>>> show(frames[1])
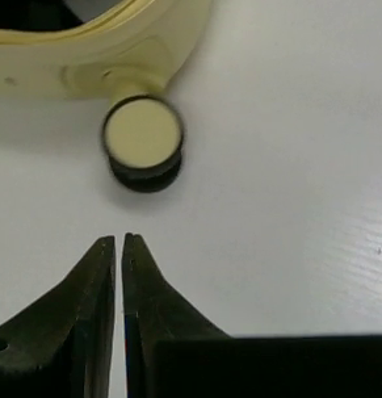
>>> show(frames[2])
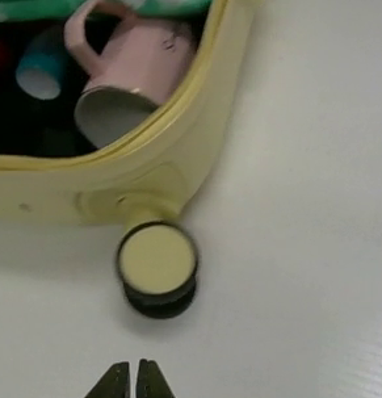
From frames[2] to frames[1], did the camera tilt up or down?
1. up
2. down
2
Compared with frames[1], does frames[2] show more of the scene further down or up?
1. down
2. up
2
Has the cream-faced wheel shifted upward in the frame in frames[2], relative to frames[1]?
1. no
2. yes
1
